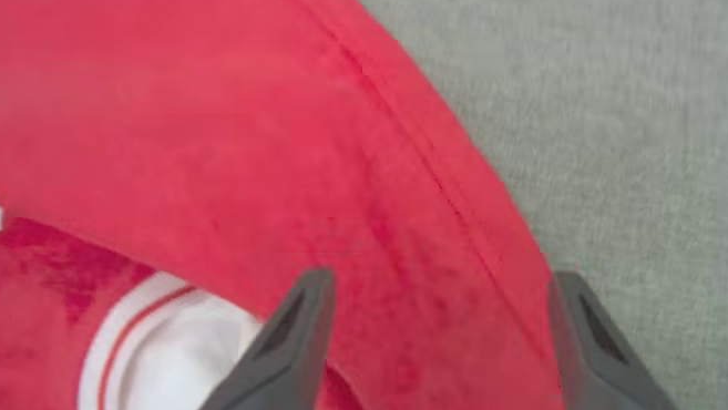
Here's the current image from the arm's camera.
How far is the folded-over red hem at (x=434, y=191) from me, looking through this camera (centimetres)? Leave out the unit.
16.5
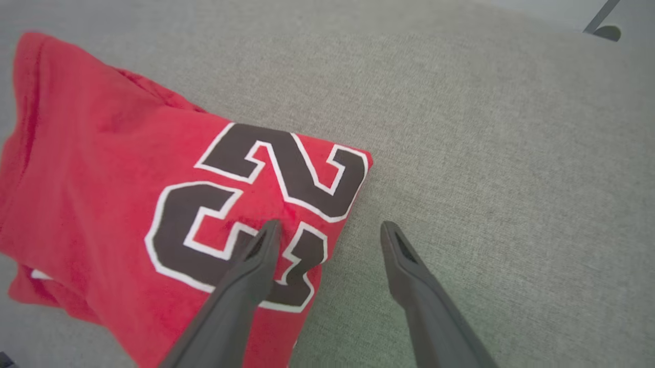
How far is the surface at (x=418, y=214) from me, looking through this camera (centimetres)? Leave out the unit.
15.1
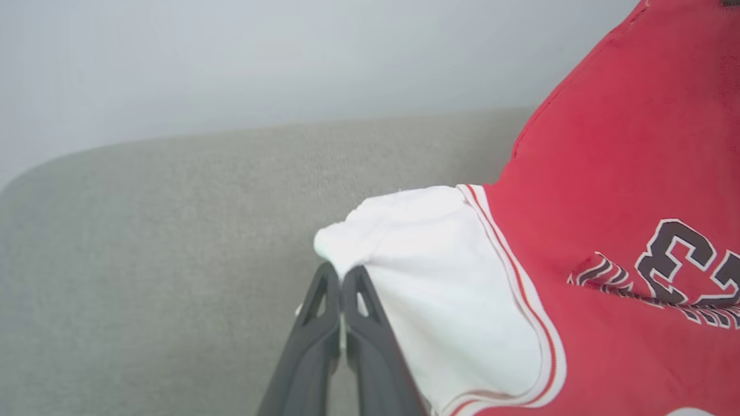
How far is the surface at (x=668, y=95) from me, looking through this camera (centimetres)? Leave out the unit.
26.7
